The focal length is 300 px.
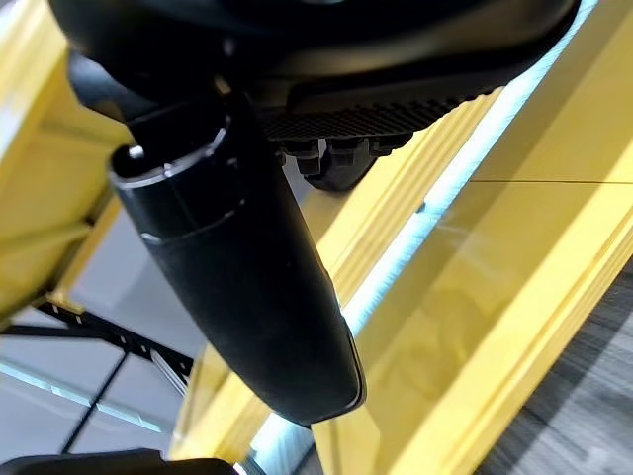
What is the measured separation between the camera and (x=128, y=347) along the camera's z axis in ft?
2.580

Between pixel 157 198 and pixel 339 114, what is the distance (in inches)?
1.66

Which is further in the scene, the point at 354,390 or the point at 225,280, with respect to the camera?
the point at 354,390

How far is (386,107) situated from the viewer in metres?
0.065

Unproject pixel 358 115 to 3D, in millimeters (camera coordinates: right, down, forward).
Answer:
(10, -29, 68)

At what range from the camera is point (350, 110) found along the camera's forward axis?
66 mm

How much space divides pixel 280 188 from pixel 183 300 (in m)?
0.036

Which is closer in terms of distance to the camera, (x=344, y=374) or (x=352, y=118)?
(x=352, y=118)

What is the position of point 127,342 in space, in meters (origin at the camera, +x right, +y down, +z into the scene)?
(-0.499, 0.261, 0.789)

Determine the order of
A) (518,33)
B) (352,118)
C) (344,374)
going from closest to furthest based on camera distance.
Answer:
(518,33) → (352,118) → (344,374)

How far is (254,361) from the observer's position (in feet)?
0.268

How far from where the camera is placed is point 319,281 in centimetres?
8.0

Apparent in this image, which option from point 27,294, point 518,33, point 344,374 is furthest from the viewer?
point 27,294

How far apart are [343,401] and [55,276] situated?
584 mm

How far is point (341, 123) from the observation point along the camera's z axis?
7.3 centimetres

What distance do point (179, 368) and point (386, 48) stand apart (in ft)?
2.904

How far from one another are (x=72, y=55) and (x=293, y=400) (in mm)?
98

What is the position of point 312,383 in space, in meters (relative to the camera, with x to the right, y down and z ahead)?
(-0.001, 0.042, 0.091)

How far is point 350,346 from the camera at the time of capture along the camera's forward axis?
9.7 centimetres

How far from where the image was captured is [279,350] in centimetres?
8.0

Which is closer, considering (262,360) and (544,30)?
(544,30)

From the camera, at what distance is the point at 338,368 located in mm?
93
